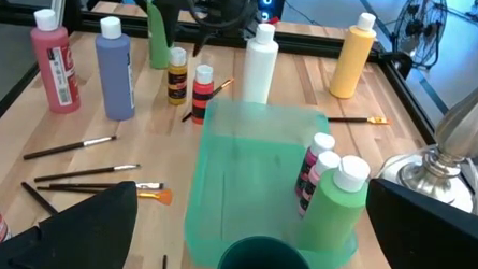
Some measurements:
Which side of the pink paint bottle located at (323, 140) needs a block so the purple bottle located at (112, 40) can't slide sideways into it, right or left, from the camera's view?
Left.
Suppose a gust pushed the purple bottle located at (112, 40) leftward in the camera's view. Would that bring it nearer to the pink paint bottle located at (323, 140) side to side?
No.
If the photo were flipped upside down, which of the purple bottle located at (112, 40) or the pink paint bottle located at (323, 140) would end up nearer the top edge?
The pink paint bottle.
